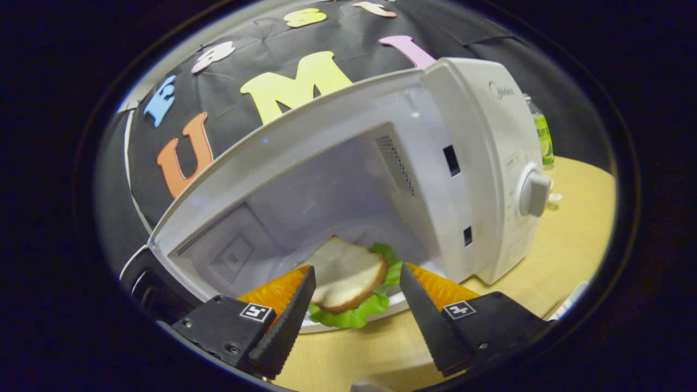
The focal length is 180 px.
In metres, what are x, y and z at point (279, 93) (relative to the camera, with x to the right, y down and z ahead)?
(-0.231, -0.386, 0.426)

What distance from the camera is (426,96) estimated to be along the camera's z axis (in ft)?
0.263

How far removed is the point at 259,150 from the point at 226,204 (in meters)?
0.048

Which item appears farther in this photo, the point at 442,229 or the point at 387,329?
the point at 387,329

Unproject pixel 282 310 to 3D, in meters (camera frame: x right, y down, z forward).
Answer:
(-0.037, 0.068, 0.071)

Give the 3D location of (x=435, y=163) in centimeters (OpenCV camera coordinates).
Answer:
(5.4, -2.6, 10.1)

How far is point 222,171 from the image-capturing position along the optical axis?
84 mm

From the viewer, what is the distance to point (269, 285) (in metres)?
0.097

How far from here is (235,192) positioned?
0.297ft

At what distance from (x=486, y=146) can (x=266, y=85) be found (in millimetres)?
636

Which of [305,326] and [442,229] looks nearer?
[442,229]

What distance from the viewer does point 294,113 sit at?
76 millimetres

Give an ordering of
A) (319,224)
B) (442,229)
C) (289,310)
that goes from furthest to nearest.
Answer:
(319,224)
(442,229)
(289,310)

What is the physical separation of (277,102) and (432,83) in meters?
0.531

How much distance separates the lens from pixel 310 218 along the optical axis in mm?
401

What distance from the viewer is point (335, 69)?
0.422 m

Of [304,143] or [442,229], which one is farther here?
[442,229]

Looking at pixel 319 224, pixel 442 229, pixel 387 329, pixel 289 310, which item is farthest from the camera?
pixel 319 224

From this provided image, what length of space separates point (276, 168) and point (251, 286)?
23.5 cm

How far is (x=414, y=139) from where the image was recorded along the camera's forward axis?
93 mm

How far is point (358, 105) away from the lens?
79mm

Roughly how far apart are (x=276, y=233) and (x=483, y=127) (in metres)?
0.432

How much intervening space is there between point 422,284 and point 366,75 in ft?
2.053
